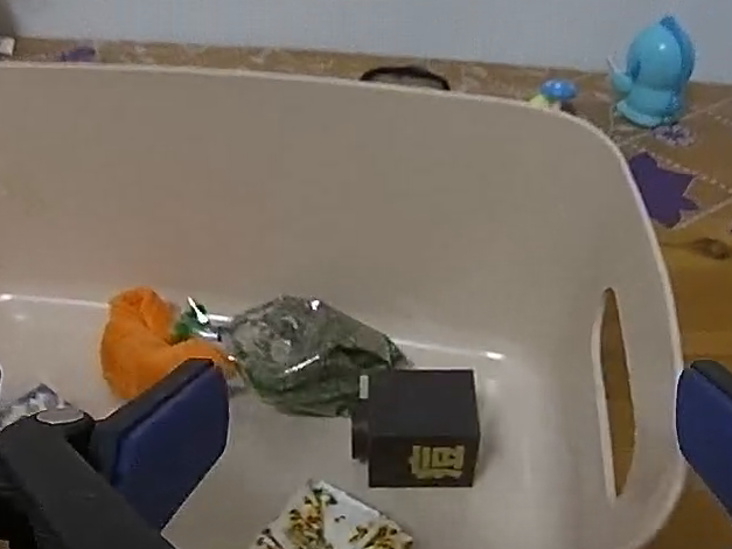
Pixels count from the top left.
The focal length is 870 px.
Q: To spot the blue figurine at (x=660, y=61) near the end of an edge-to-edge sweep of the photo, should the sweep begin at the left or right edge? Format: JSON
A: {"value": "left"}
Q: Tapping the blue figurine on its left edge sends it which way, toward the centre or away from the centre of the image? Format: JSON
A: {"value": "away from the centre"}
